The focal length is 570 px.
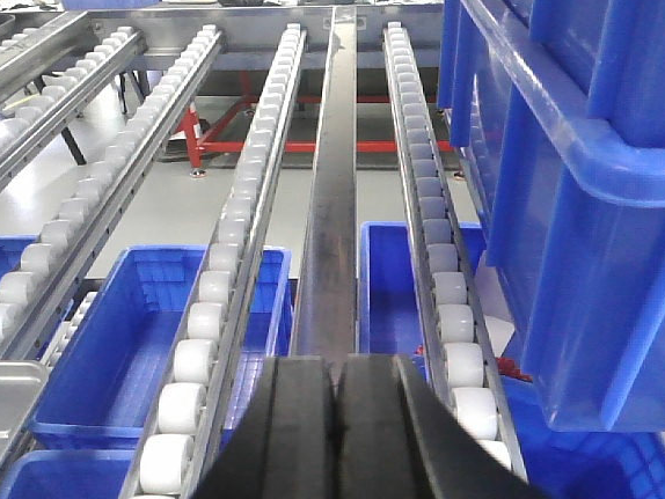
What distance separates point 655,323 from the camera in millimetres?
246

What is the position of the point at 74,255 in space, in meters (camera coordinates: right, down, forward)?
(-0.222, 0.005, 0.495)

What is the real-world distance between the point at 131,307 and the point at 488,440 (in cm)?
94.8

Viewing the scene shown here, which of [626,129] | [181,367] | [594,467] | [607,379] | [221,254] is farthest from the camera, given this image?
[594,467]

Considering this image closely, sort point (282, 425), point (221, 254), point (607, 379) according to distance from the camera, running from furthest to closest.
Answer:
point (221, 254) > point (607, 379) > point (282, 425)

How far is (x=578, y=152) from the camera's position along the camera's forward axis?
0.218m

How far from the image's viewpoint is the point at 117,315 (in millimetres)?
1085

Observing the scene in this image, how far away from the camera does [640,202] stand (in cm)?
20.3

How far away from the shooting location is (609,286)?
247 millimetres

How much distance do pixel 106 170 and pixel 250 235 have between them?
0.615ft

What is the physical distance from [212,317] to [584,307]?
24.3 cm

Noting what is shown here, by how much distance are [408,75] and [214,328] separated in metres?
0.488

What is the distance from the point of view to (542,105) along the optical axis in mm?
260

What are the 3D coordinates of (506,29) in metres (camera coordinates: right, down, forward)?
(0.101, -0.129, 0.334)

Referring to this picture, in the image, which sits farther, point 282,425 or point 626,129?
point 626,129

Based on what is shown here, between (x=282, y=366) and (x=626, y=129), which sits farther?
(x=626, y=129)

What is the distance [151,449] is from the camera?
0.313 m

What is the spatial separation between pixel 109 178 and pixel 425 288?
33.4cm

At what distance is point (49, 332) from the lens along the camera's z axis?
0.463m

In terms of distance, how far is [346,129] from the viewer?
68.2cm

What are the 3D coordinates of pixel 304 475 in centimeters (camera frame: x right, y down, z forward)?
(-0.4, 3.1, 8.1)

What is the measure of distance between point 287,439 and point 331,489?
1.3 centimetres

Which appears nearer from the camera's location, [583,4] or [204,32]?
[583,4]
